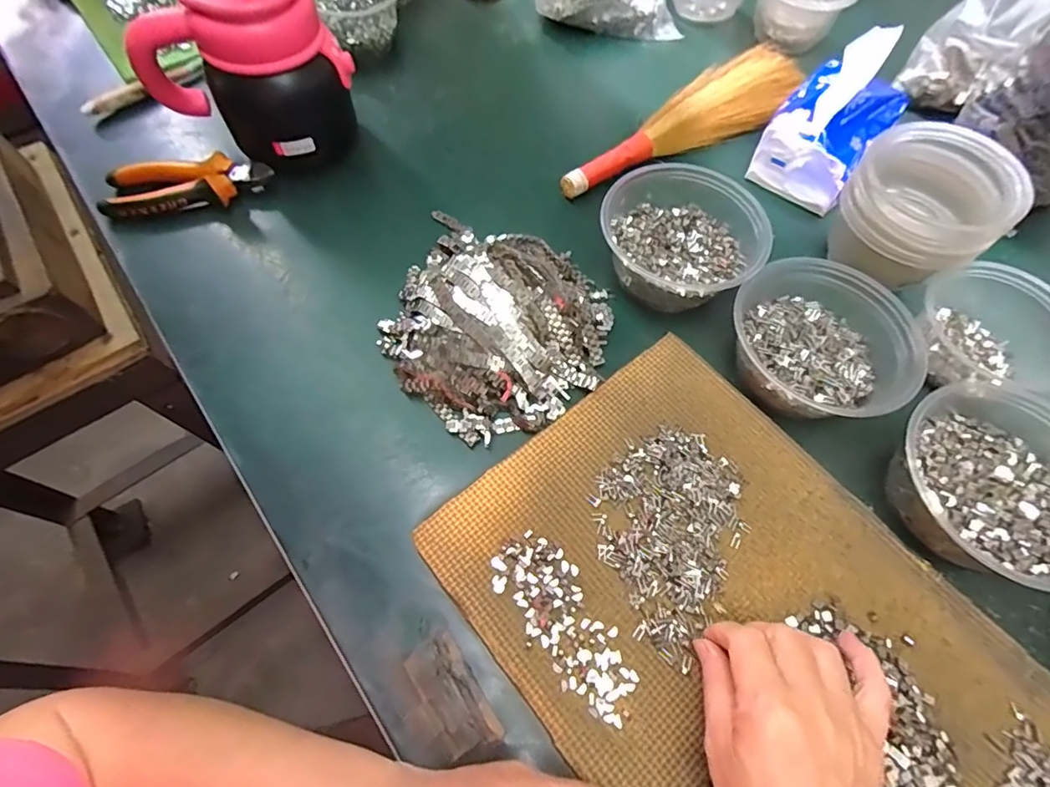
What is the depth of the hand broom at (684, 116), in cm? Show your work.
Edge pixels: (560, 181), (800, 69)
Physical size ≈ 27.5 cm
Apparent size = √((800 − 560)² + (181 − 69)²) = 265 px
Focal length ≈ 510 px
Depth = focal length × physical size / apparent size = 510 × 27.5 / 265 = 52.9 cm
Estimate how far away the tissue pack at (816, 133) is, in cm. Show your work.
Edge pixels: (903, 26), (775, 193)
Physical size ≈ 20.3 cm
Apparent size = √((903 − 775)² + (193 − 26)²) = 210 px
Depth = focal length × physical size / apparent size = 510 × 20.3 / 210 = 49.3 cm
